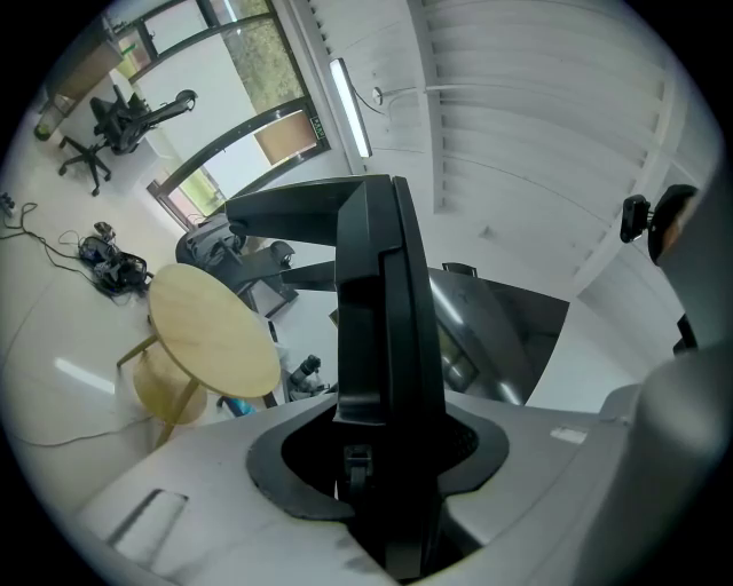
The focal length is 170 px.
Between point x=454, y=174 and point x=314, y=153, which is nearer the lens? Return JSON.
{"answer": "point x=454, y=174"}
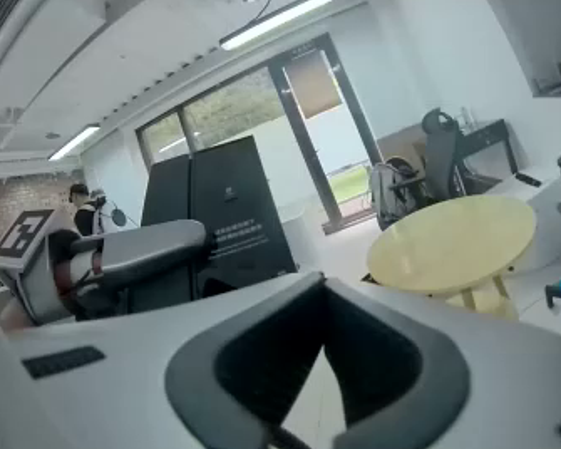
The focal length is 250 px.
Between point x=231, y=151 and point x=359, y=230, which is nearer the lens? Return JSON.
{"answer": "point x=231, y=151"}
